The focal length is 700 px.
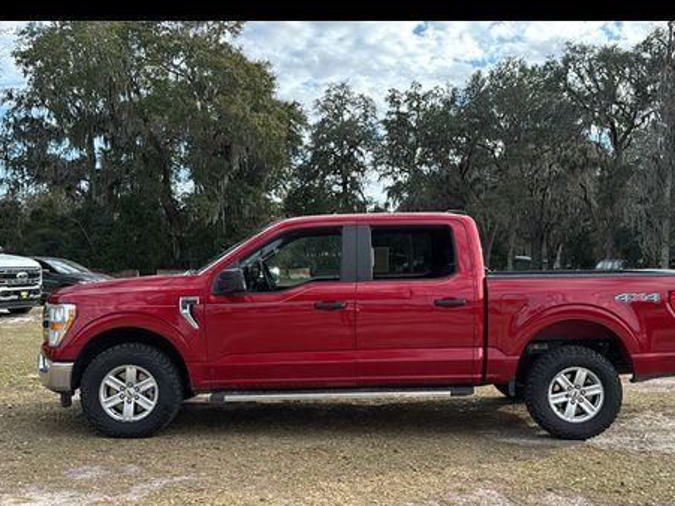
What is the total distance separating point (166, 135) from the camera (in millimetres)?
36361

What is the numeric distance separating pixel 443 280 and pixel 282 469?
208 cm

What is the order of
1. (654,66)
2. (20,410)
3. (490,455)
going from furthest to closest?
(654,66), (20,410), (490,455)

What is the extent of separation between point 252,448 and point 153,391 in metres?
1.01

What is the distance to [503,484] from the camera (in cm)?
465

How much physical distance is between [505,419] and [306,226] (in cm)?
266

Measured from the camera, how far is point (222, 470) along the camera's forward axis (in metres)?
5.03

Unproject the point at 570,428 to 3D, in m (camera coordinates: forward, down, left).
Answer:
(5.76, 1.48, -1.97)

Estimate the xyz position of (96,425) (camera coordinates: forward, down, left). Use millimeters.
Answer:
(5949, 1456, 2023)

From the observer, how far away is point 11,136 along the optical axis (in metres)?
37.6

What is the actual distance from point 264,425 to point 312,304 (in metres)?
1.37

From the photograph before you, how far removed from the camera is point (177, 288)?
6.02 meters

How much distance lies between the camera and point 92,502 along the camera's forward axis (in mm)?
4408

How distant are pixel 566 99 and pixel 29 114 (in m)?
27.9

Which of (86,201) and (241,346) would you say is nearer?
(241,346)

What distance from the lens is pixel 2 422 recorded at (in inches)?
263

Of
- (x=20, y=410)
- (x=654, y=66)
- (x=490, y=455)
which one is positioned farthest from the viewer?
(x=654, y=66)

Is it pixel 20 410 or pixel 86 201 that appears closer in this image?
pixel 20 410

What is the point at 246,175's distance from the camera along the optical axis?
3743cm

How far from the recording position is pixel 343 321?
232 inches

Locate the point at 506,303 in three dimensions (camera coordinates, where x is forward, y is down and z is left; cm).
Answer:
(591, 43, -144)

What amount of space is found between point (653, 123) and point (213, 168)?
72.0ft

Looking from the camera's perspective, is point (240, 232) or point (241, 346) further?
point (240, 232)
